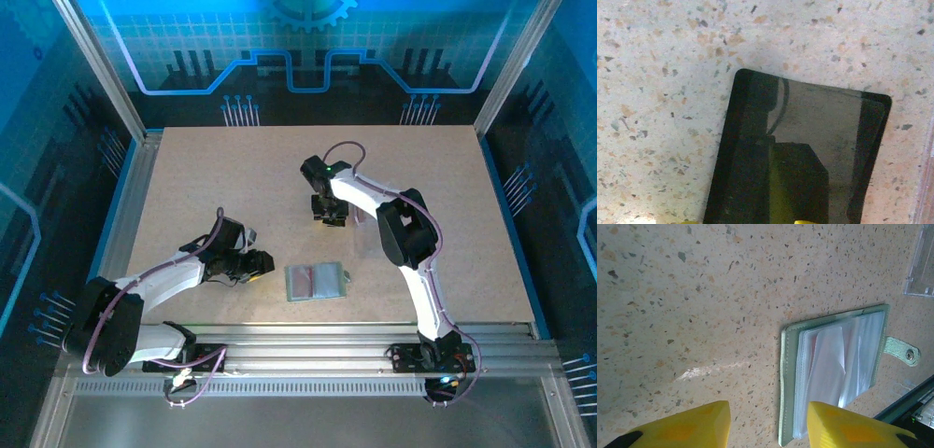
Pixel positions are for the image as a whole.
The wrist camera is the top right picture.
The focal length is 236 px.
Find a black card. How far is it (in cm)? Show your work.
Pixel: (802, 161)
Edges: (714, 169), (862, 201)
Apparent size = sqrt((862 - 714)^2 + (201 - 169)^2) = 151 px
True size ≈ 6.0 cm
Depth = focal length * true size / apparent size = 236 * 6.0 / 151 = 9.4 cm
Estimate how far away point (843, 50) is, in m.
0.078
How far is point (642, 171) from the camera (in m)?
0.087
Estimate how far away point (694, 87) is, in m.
0.080
